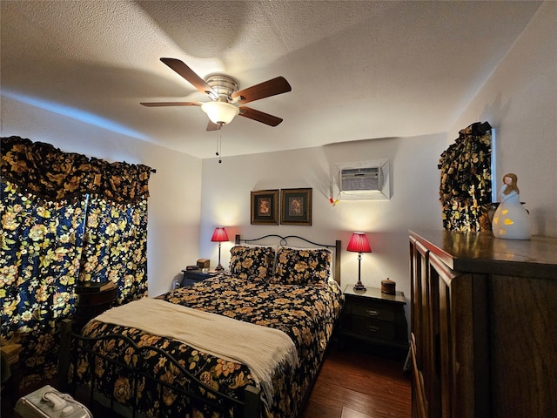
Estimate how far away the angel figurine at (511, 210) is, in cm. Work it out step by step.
Edges: (510, 173), (510, 239)
Real size ≈ 25.7 cm
Apparent size = 239 - 173 = 66 px
Focal length ≈ 230 px
Depth = focal length · real size / apparent size = 230 · 25.7 / 66 = 89.6 cm
